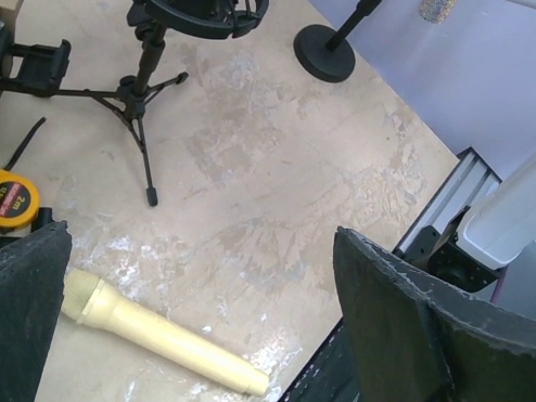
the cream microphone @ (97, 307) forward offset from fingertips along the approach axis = 0.106 m
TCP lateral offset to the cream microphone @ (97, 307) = 0.114 m to the left
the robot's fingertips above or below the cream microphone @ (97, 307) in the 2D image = above
